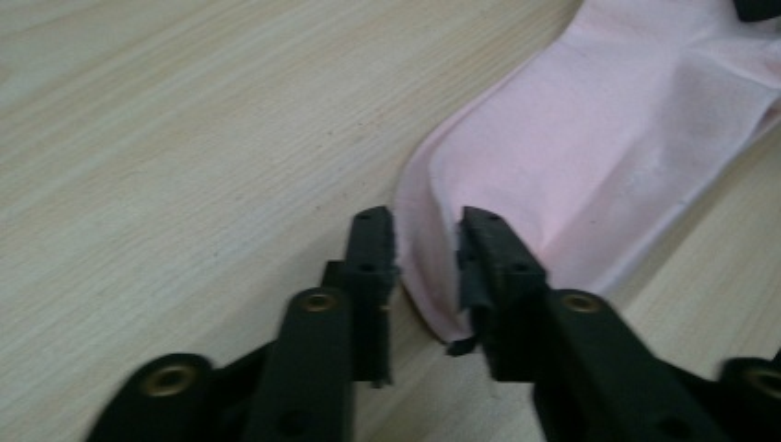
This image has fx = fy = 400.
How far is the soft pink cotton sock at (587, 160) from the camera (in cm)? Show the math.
Real span ≈ 7.9 cm
Endpoints: (512, 73), (655, 240)
Span in pixels = √((655 − 512)² + (240 − 73)²) = 220 px
Distance from the camera = focal length × real span / span in pixels = 400 × 7.9 / 220 = 14.4 cm
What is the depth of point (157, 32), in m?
0.149
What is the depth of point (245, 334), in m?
0.115
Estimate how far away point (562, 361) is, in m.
0.062
